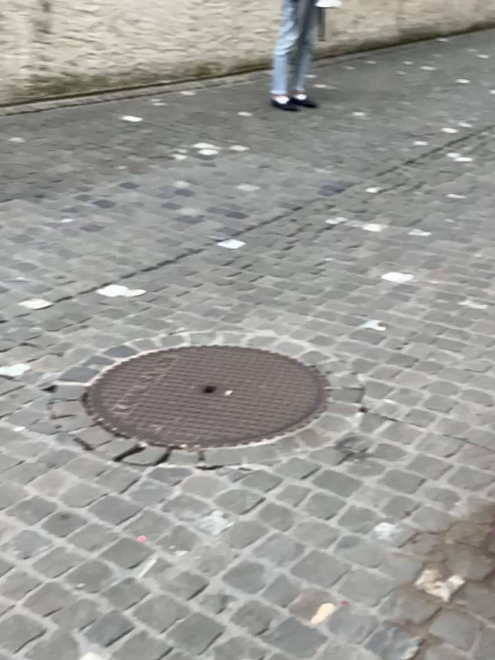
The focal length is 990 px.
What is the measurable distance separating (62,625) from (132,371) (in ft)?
3.94

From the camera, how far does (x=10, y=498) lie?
8.06 ft

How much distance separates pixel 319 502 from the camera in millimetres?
2467

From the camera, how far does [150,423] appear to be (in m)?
2.83

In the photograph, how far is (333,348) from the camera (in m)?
3.34

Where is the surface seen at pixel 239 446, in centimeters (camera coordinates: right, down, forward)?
(-2, 32, 272)

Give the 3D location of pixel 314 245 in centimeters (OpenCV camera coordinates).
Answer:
(30, -37, 438)

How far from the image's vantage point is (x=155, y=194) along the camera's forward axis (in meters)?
5.00

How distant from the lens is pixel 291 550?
7.49ft

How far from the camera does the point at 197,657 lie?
195 centimetres

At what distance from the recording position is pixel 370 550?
2.29 meters

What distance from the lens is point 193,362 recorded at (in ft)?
10.5

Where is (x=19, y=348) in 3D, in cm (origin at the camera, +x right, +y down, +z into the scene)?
(-74, 6, 332)
